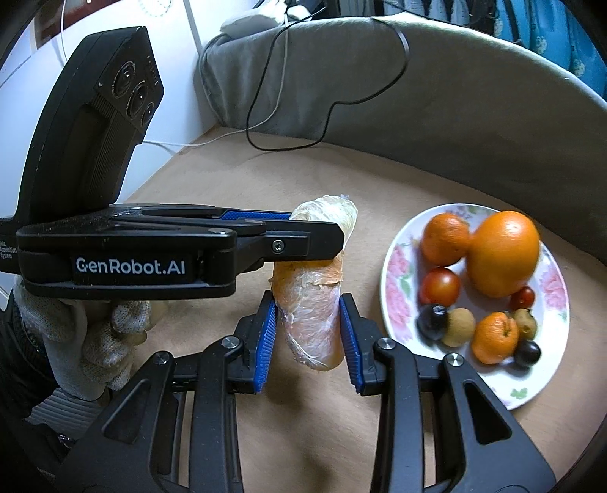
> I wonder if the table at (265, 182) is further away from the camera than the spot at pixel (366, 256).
yes
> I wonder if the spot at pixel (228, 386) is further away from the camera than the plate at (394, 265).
no
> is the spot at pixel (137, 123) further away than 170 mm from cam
no
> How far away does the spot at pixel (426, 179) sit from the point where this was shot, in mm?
about 250 mm
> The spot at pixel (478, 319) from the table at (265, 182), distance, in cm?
about 27.7 cm
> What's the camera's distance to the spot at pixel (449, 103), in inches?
about 7.1 in
